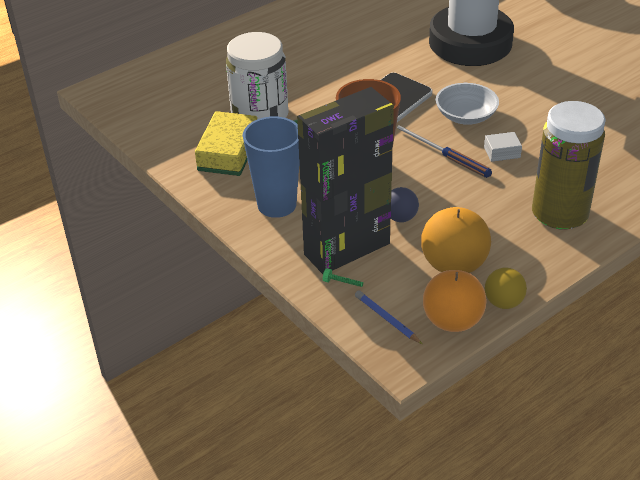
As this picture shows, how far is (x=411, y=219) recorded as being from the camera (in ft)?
3.886

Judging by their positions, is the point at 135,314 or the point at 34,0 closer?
the point at 34,0

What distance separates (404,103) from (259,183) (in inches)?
10.91

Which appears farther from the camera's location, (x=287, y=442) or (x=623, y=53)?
(x=287, y=442)

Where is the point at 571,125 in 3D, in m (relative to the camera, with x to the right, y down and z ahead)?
(0.262, -0.119, 1.080)

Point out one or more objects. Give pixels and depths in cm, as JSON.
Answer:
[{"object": "sponge", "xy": [223, 144], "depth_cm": 124.7}, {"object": "pencil", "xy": [386, 316], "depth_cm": 106.4}]

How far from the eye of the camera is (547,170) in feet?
3.670

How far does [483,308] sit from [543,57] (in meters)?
0.528

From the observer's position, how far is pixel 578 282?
110.4cm

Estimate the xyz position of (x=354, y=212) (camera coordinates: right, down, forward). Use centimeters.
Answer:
(3.6, -2.9, 108.9)

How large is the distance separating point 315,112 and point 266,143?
170mm

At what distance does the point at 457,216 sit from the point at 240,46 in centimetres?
37.4

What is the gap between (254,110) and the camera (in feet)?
4.238

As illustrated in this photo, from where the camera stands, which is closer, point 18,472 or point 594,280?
point 594,280

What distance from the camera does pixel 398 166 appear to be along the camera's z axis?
1257mm

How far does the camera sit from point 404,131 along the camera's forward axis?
1.298 meters

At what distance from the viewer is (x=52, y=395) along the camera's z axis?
1851mm

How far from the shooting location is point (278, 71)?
1.269 metres
